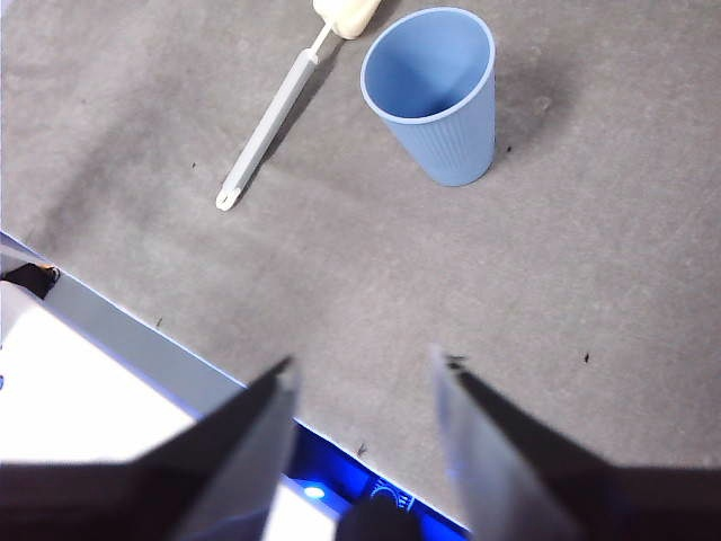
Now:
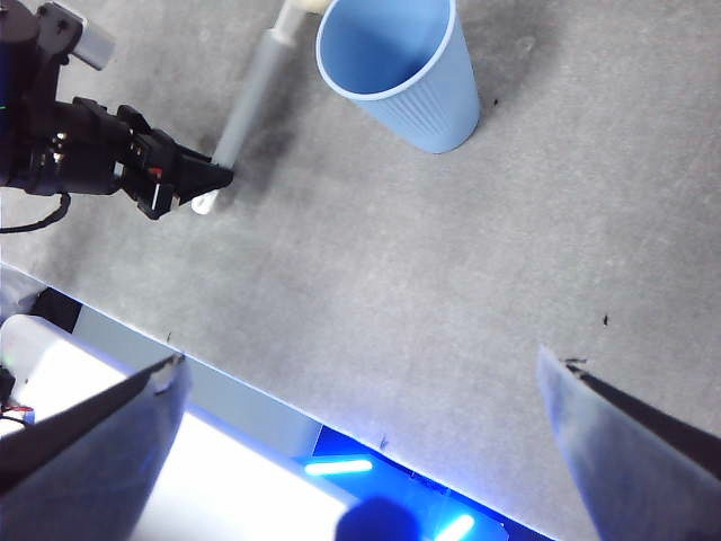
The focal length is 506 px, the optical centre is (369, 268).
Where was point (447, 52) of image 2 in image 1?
[482, 93]
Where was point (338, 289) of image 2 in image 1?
[337, 297]
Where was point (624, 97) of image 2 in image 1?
[625, 162]
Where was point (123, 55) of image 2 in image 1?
[158, 51]
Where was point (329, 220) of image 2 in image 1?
[338, 232]
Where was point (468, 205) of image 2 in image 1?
[472, 237]
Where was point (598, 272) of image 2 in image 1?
[585, 313]
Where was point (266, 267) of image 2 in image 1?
[269, 268]
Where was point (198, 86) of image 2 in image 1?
[229, 90]
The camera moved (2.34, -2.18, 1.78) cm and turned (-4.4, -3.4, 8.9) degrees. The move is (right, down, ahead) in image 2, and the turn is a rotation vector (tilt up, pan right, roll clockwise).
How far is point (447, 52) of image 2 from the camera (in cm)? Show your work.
Same point in image 1: (482, 93)
Lens distortion: small
Without the rotation = (482, 93) rotated by (4.4, 3.4, -8.9) degrees = (485, 27)
Shift in x = 485 − 447 = 38 px
Pixels from centre = 485 − 369 = 116 px
Depth = (focal length × move right − pixels from centre × move ahead) / shift = (506 × 2.34 − 116 × 1.78) / 38 = (1184.04 − 206.48) / 38 = 977.56 / 38 = 25.7 cm
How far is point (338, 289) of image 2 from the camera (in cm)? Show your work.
Same point in image 1: (337, 297)
Lens distortion: small
Without the rotation = (337, 297) rotated by (4.4, 3.4, -8.9) degrees = (369, 260)
Shift in x = 369 − 338 = 31 px
Pixels from centre = 369 − 369 = 0 px
Depth = (focal length × move right − pixels from centre × move ahead) / shift = (506 × 2.34 − 0 × 1.78) / 31 = (1184.04 − 0) / 31 = 1184.04 / 31 = 38.2 cm
